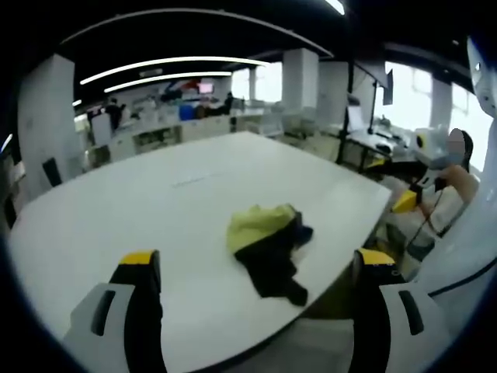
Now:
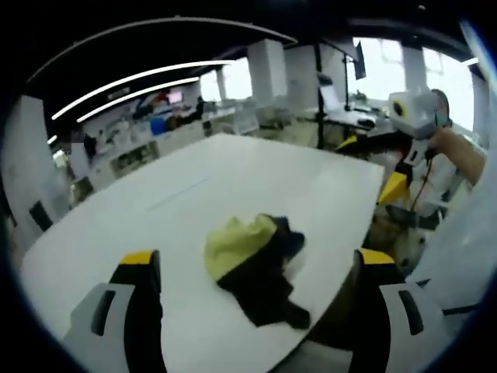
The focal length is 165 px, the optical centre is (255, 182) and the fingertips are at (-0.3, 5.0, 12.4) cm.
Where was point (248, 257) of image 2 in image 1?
[267, 236]
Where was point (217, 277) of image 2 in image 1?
[235, 249]
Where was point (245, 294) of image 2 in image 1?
[255, 269]
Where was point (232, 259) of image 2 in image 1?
[253, 235]
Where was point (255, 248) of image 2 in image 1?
[275, 229]
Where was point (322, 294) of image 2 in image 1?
[321, 280]
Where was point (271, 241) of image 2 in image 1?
[288, 225]
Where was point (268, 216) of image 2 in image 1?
[289, 206]
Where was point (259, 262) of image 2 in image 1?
[273, 243]
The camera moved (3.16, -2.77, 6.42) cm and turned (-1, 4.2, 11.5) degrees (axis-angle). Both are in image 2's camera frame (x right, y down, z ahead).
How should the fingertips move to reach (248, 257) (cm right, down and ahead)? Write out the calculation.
Same point in image 1: (267, 236)
Lens distortion: too large to triangulate
Depth ~ 25.1 cm
Right of the camera ~ -1.0 cm
Down from the camera ~ 12.4 cm
Offset = (right, down, depth) - fingertips = (-1.0, 12.4, 25.1) - (-0.3, 5.0, 12.4) = (-0.7, 7.4, 12.7) cm
Between the fingers? no
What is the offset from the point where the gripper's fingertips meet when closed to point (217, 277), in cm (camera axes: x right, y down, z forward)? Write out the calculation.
Same point in image 1: (235, 249)
Lens distortion: too large to triangulate
Depth ~ 24.7 cm
Right of the camera ~ -6.6 cm
Down from the camera ~ 16.4 cm
Offset = (right, down, depth) - fingertips = (-6.6, 16.4, 24.7) - (-0.3, 5.0, 12.4) = (-6.3, 11.4, 12.3) cm
Between the fingers? no
